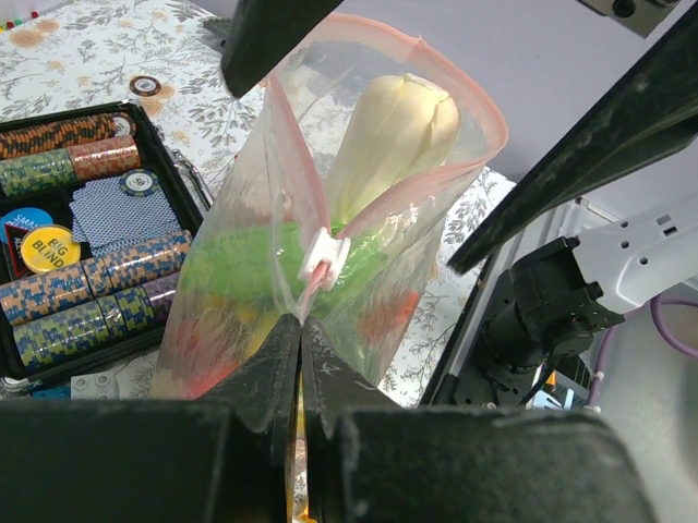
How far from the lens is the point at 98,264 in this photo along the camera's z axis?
39.7cm

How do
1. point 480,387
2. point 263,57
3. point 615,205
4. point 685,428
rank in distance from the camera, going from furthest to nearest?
1. point 615,205
2. point 685,428
3. point 480,387
4. point 263,57

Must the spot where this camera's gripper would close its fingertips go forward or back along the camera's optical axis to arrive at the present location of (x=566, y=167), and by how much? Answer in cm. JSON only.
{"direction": "back", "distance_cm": 4.9}

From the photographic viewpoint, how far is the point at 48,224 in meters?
0.425

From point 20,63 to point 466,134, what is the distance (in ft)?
2.020

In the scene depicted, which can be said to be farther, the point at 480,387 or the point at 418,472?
the point at 480,387

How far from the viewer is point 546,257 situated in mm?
427

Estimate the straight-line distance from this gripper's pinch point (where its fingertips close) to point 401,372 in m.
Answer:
0.348

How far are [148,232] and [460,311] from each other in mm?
348

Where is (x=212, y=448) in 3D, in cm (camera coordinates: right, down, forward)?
(-1.0, 1.4, 3.3)

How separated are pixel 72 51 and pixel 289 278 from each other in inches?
26.00

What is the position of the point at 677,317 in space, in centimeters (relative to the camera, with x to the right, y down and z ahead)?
(41.6, 7.2, 63.0)

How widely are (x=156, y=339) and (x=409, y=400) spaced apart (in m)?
0.246

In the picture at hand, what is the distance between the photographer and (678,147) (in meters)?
0.132

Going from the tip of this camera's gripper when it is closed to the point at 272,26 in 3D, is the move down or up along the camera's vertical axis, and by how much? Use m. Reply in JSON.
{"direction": "up", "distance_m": 0.083}

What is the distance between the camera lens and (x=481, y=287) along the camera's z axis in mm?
567

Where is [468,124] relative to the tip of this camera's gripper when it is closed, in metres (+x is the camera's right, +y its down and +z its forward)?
(0.076, -0.089, 0.095)

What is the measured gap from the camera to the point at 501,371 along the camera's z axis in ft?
1.630

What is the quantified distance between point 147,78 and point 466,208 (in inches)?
18.30

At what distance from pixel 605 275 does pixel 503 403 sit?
166mm

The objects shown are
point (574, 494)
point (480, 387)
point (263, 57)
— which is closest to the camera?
point (574, 494)

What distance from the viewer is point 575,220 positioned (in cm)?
68.4

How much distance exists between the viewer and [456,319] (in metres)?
0.535

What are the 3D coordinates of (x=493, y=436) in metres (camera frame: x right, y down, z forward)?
(0.010, 0.012, 0.033)

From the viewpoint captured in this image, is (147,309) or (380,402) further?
(147,309)

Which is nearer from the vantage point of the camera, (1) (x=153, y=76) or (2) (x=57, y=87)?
(2) (x=57, y=87)

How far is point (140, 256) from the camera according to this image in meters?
0.413
